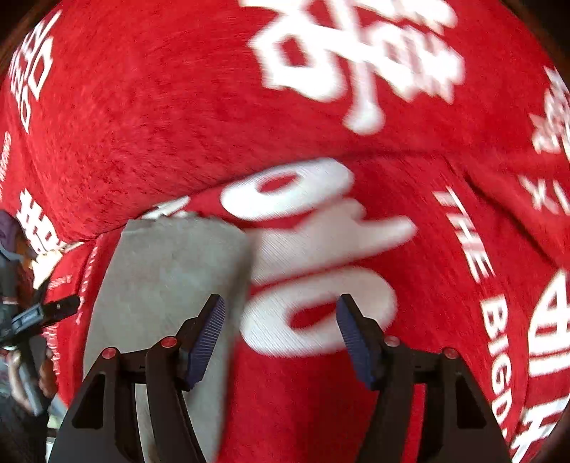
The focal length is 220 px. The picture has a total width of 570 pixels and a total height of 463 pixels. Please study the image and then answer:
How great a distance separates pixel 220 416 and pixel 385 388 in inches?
5.91

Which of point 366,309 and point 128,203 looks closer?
point 366,309

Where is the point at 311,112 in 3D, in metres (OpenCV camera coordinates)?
(0.023, -0.096, 0.140)

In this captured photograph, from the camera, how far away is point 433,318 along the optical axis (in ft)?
0.421

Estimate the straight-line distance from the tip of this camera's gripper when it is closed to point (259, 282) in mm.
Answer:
63

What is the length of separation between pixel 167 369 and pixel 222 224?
172 mm

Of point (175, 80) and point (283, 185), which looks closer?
point (175, 80)

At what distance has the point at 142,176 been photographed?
189 millimetres

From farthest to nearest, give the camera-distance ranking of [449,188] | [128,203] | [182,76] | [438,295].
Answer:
[128,203] > [449,188] > [438,295] > [182,76]

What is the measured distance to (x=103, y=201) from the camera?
222 millimetres

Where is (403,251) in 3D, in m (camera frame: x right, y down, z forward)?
(0.102, 0.007, 0.161)

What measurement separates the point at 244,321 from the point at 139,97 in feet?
0.689

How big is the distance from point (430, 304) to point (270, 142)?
18.0 centimetres

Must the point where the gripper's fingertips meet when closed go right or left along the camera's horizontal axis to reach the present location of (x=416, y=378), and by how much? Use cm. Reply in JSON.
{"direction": "right", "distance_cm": 5.5}

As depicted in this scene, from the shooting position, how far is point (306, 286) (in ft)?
0.571

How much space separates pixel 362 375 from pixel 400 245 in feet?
0.413

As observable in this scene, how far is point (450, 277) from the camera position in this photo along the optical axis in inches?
5.43

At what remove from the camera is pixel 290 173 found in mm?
226

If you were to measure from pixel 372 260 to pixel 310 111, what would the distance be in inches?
4.97

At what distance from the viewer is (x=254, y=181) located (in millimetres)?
237

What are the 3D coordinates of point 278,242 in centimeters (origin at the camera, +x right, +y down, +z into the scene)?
(-0.2, -0.1, 20.1)

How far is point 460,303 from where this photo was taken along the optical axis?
0.125 meters

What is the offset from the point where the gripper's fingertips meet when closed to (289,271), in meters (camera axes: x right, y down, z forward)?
(0.007, -0.012, 0.056)

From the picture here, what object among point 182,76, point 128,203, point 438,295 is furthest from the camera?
point 128,203

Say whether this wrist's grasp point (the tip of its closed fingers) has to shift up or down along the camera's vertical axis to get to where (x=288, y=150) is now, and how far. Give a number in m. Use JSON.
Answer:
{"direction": "up", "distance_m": 0.113}

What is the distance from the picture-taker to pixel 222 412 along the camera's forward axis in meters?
0.136
